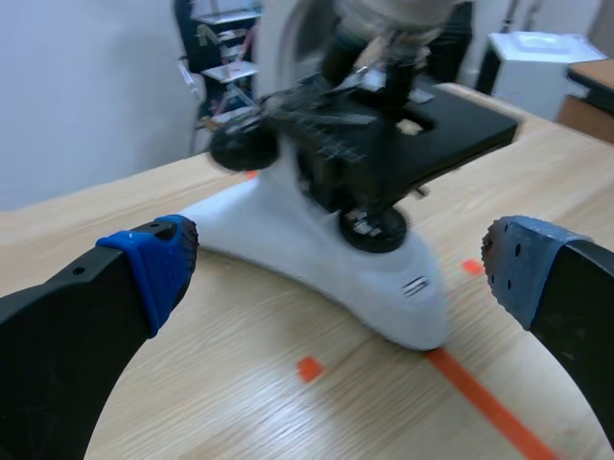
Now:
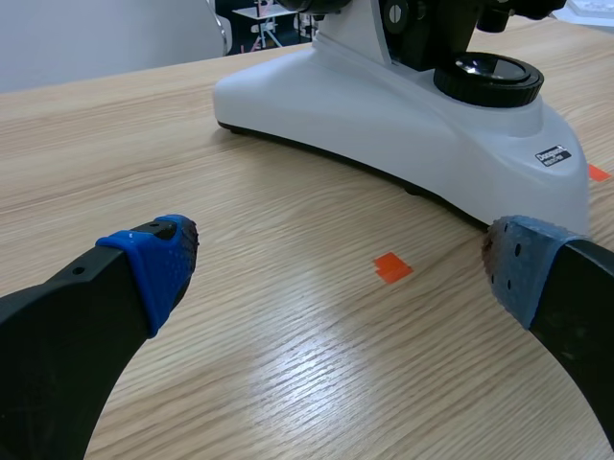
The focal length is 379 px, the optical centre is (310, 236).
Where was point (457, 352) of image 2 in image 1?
[345, 435]
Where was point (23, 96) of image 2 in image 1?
[25, 215]
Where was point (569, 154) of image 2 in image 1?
[426, 284]
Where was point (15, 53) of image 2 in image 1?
[2, 122]
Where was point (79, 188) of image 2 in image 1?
hidden
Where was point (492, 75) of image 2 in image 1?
[371, 230]
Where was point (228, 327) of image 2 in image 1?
[192, 427]
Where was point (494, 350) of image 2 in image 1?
[371, 432]
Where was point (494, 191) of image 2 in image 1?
[376, 312]
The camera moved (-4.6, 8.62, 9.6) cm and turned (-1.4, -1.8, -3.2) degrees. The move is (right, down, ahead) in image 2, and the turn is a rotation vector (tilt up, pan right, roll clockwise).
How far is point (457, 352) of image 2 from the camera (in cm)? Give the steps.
Match in image 1: (345, 435)
Lens distortion: small
With the camera's turn undone = (345, 435) rotated by (1.4, 1.8, 3.2) degrees = (346, 426)
Disparity in x = 346 − 457 = -111 px
Pixels from centre = 346 − 310 = 36 px
Depth = (focal length × move right − pixels from centre × move ahead) ÷ disparity = (379 × (-4.6) − 36 × 9.6) ÷ (-111) = (-1743.4 − 345.6) ÷ (-111) = -2089 ÷ (-111) = 18.8 cm
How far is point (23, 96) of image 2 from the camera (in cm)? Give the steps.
Match in image 1: (25, 215)
Lens distortion: small
With the camera's turn undone = (25, 215) rotated by (1.4, 1.8, 3.2) degrees = (44, 191)
Disparity in y = 191 − 96 = 95 px
Pixels from centre = 191 − 236 = -45 px
Depth = (focal length × move down − pixels from centre × move ahead) ÷ disparity = (379 × 8.62 − (-45) × 9.6) ÷ 95 = (3266.98 − (-432)) ÷ 95 = 3698.98 ÷ 95 = 38.9 cm
